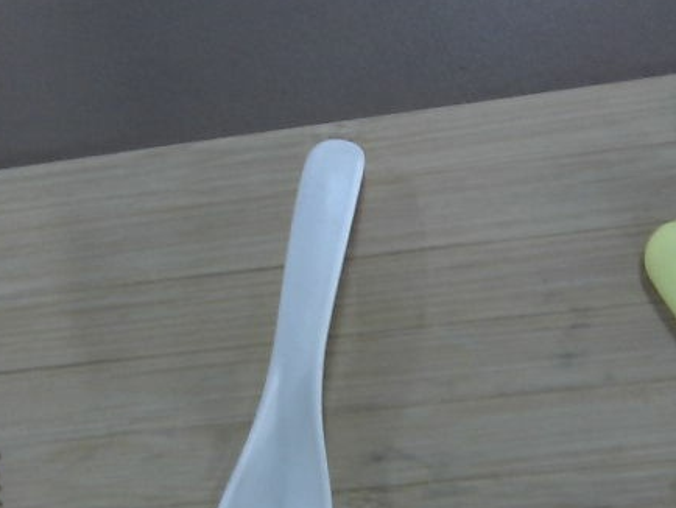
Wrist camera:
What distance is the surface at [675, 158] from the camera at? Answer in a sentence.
The surface at [675, 158] lies at roughly 202 millimeters from the camera.
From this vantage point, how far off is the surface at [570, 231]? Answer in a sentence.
The estimated depth of the surface at [570, 231] from the camera is 206 millimeters.
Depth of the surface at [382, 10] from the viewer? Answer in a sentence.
Measured from the camera, the surface at [382, 10] is 230 millimeters away.
